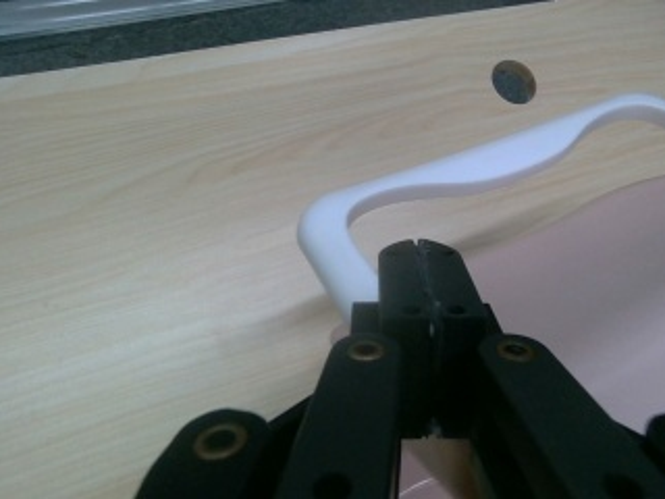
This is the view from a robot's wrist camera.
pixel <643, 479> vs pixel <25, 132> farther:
Pixel <25, 132>
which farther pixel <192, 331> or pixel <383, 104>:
Pixel <383, 104>
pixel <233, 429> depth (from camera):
62 millimeters
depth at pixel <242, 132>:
381 millimeters
